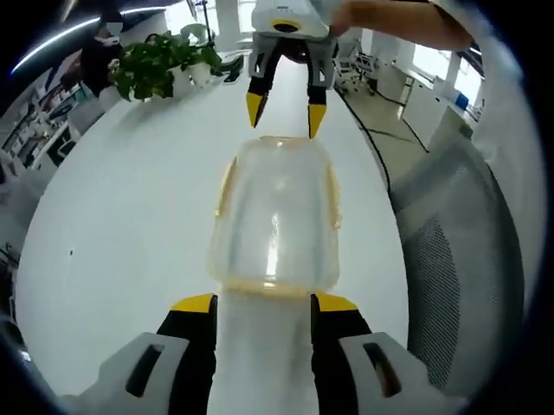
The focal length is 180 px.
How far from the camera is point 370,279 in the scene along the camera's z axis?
197mm

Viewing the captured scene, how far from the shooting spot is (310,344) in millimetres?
158

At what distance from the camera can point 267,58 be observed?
16.2 cm

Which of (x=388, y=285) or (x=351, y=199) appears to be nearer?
(x=388, y=285)

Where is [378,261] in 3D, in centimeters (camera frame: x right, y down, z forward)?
(14.1, 6.9, 20.9)

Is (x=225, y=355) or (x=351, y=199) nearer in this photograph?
(x=225, y=355)

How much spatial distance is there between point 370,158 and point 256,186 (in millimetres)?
236

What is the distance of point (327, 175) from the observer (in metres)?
0.290

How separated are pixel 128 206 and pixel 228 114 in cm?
31.5

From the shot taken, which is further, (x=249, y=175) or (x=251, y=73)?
(x=249, y=175)

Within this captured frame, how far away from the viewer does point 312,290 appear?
7.60 inches

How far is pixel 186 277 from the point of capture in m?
0.199

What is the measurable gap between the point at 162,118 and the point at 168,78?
13.8cm

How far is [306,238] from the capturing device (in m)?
0.230

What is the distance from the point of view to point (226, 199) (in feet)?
0.864

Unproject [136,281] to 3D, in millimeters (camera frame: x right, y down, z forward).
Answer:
(-192, 100, 190)

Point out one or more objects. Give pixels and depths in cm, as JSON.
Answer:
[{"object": "white table", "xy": [120, 217], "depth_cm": 24.6}]

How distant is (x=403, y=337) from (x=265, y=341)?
18.0cm
